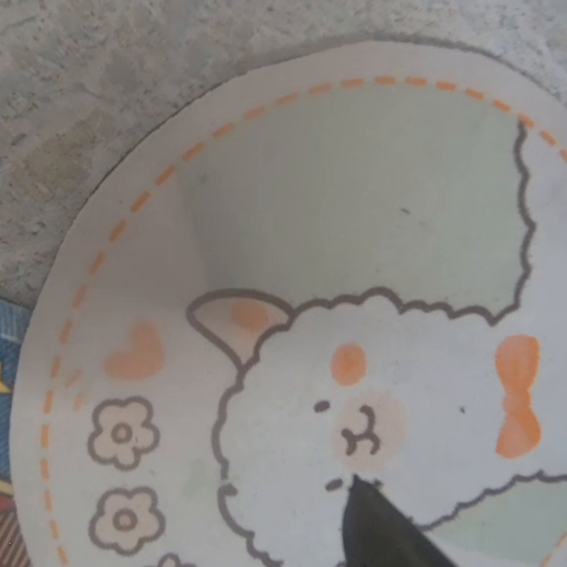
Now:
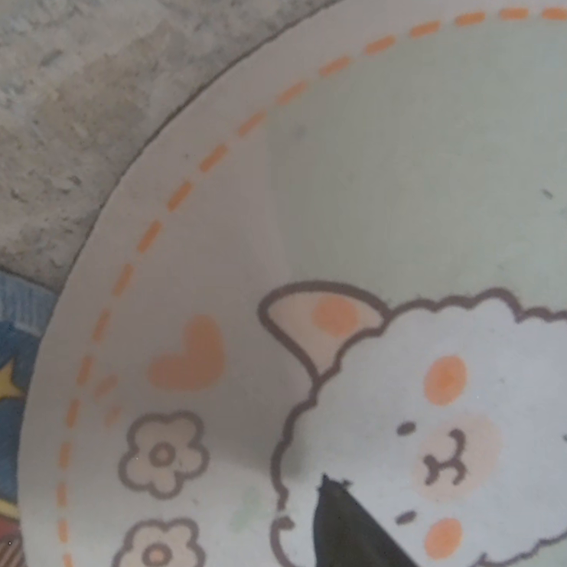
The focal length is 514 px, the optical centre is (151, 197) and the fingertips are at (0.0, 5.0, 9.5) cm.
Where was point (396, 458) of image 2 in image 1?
[317, 432]
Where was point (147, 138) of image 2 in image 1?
[91, 190]
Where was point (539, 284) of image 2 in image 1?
[412, 282]
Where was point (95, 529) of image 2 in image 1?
[73, 498]
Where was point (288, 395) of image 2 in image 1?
[219, 381]
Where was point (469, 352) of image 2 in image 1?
[364, 340]
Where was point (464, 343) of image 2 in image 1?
[359, 333]
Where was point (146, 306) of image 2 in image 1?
[99, 315]
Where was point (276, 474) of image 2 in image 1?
[217, 447]
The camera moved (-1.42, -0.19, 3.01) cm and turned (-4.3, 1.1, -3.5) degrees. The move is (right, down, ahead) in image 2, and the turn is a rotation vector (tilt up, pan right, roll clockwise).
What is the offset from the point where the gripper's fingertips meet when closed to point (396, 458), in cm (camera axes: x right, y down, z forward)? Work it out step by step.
Same point in image 1: (317, 432)
Lens distortion: small
Corrected for the turn = (317, 432) rotated by (4.3, -1.1, 3.5) degrees = (288, 395)
Disparity in x = 288 - 396 = -108 px
Pixels from centre = 288 - 151 = 137 px
Depth = (focal length * move right - pixels from centre * move ahead) / disparity = (514 * (-1.42) - 137 * 3.01) / (-108) = (-729.88 - 412.37) / (-108) = -1142.25 / (-108) = 10.6 cm
Right of the camera: about 5.1 cm
Down from the camera: about 5.0 cm
From the fingertips = (right, down, depth) - fingertips = (5.1, 5.0, 10.6) - (0.0, 5.0, 9.5) = (5.1, 0.0, 1.1) cm
If I closed now, would that point be between the fingertips? no
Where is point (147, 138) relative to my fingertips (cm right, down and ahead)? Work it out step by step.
Same point in image 1: (91, 190)
Lens distortion: small
Corrected for the turn = (91, 190) rotated by (4.3, -1.1, 3.5) degrees = (82, 147)
Disparity in x = 82 - 147 = -65 px
Pixels from centre = 82 - 151 = -69 px
Depth = (focal length * move right - pixels from centre * move ahead) / disparity = (514 * (-1.42) - (-69) * 3.01) / (-65) = (-729.88 - (-207.69)) / (-65) = -522.19 / (-65) = 8.0 cm
Right of the camera = (x - centre x) * depth / focal length = (147 - 151) * 8.0 / 514 = -0.1 cm
Down from the camera = (y - centre y) * depth / focal length = (138 - 197) * 8.0 / 514 = -0.9 cm
From the fingertips = (right, down, depth) - fingertips = (-0.1, -0.9, 8.0) - (0.0, 5.0, 9.5) = (-0.1, -5.9, -1.5) cm
If I closed now, would that point be between the fingertips? no
